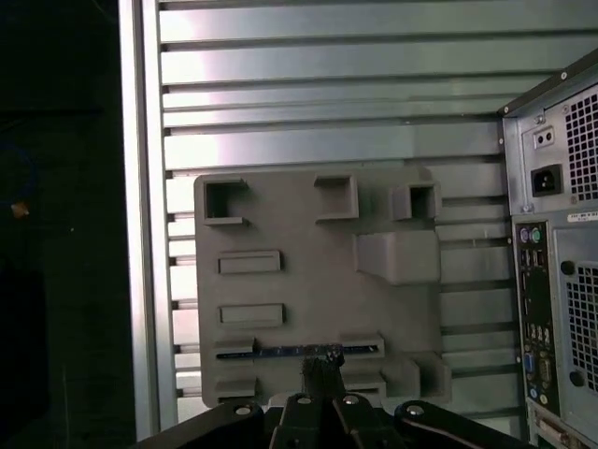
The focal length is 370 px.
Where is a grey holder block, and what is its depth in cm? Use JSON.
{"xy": [402, 257], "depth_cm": 19.6}
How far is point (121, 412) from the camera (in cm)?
112.0
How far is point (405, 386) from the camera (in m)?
0.33
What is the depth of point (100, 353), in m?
1.12
